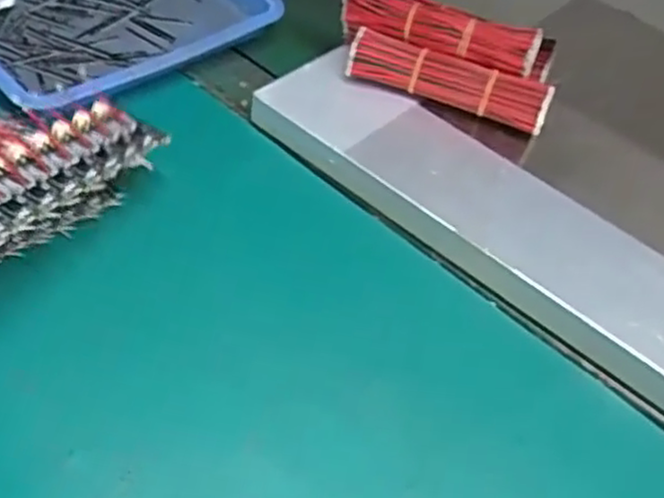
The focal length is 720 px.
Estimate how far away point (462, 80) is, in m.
0.474
